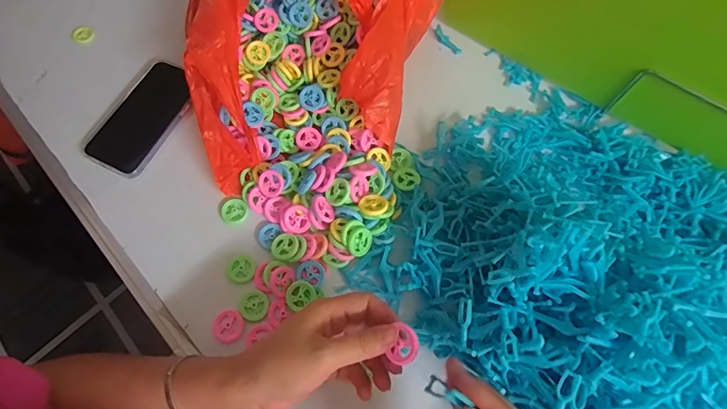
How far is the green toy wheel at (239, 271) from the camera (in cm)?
42.4
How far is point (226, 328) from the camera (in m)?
0.40
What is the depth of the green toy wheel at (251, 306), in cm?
40.8
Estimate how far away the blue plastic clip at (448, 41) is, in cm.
55.9
